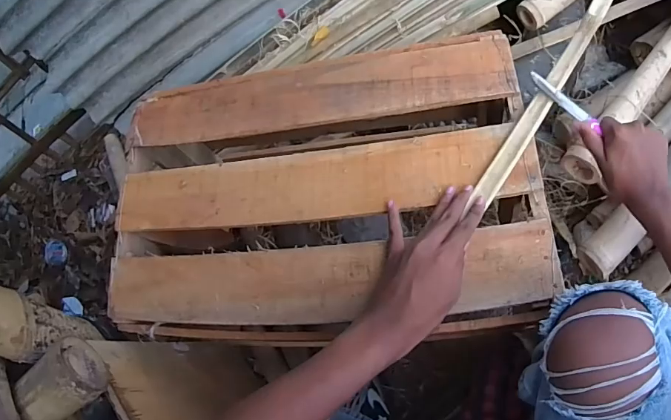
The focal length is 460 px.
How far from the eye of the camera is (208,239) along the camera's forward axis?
2.627 ft

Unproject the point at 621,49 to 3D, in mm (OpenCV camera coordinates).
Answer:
(689, -379, 897)

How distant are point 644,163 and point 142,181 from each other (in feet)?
2.136

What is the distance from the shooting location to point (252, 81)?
62.2 cm

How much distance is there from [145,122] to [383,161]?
394 millimetres

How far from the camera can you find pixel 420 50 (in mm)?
551

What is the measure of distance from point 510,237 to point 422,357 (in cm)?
44.2

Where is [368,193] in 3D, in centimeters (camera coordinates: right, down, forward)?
(3.7, -1.8, 51.1)

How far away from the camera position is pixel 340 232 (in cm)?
90.2

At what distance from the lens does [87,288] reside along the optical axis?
1.118 meters

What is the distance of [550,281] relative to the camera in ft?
1.358

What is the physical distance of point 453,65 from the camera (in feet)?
1.727

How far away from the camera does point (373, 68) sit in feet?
1.822

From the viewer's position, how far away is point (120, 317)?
22.77 inches

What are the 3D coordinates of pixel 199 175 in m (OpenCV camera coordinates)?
(-0.186, -0.040, 0.596)

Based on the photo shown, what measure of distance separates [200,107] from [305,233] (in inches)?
14.09
